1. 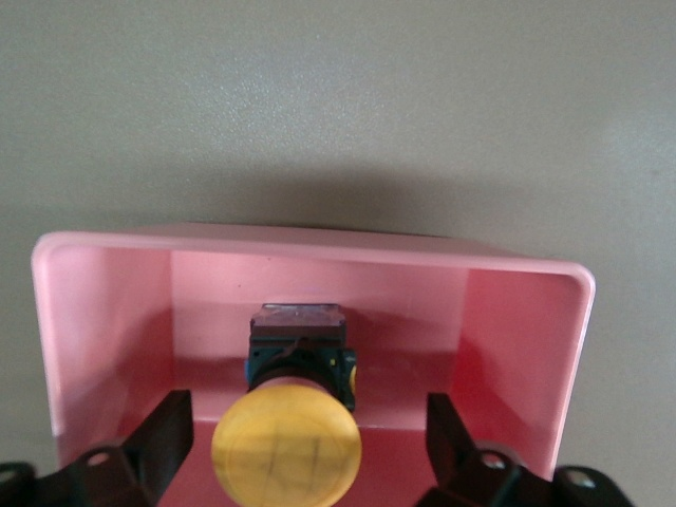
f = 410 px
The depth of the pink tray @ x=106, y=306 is 12.6 centimetres.
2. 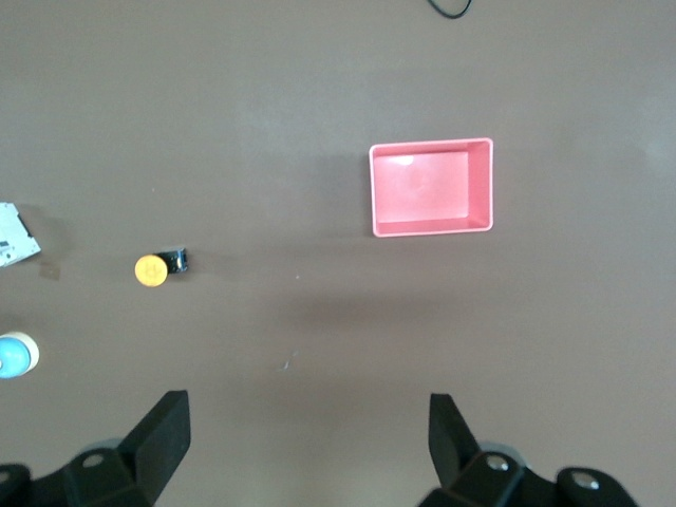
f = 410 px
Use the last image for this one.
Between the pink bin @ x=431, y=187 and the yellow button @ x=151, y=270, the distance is 37.5 centimetres.
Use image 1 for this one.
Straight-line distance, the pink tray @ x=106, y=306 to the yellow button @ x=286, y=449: 7.1 centimetres.
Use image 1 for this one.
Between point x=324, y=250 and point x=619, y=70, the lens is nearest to point x=324, y=250.
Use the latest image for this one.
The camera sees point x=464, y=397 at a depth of 60.7 centimetres.
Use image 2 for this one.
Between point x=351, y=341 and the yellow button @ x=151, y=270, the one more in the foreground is the yellow button @ x=151, y=270.
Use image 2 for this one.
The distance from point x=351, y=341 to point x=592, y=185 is 39.7 centimetres.
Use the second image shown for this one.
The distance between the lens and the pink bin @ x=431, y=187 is 55.4 centimetres.
